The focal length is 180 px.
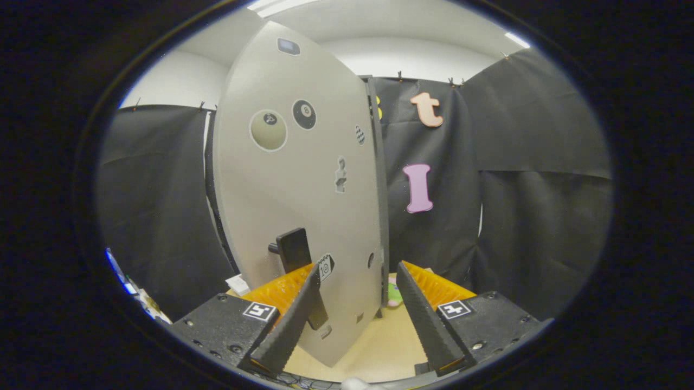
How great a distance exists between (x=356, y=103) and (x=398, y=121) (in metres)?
0.714

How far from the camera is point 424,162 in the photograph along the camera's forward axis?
37.15 inches

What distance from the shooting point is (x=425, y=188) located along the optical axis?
0.963 m

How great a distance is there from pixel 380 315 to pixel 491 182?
967mm

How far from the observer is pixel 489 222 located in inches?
31.12

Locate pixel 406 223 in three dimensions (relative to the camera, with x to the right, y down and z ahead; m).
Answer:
(0.331, 0.190, 1.013)

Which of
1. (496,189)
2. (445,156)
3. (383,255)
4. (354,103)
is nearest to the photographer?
(354,103)

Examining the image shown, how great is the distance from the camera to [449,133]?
86.9 centimetres

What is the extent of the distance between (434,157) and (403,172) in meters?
0.216

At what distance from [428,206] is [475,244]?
48.8cm

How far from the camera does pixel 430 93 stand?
33.64 inches

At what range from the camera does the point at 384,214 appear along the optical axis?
1.446 ft

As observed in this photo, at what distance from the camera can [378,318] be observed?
1.795 ft

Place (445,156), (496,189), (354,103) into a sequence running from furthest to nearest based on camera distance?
1. (445,156)
2. (496,189)
3. (354,103)

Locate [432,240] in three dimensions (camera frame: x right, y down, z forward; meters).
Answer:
(0.514, 0.324, 1.004)

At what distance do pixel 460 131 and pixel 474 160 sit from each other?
0.741ft

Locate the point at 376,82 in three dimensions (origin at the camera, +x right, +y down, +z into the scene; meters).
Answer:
(0.161, -0.866, 0.906)

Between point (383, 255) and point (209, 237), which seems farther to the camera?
point (209, 237)

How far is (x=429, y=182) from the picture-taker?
3.126 feet

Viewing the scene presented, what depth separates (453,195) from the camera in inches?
36.63

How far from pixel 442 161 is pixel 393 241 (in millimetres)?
633

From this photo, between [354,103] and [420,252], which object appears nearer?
[354,103]

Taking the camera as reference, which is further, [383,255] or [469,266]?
[469,266]
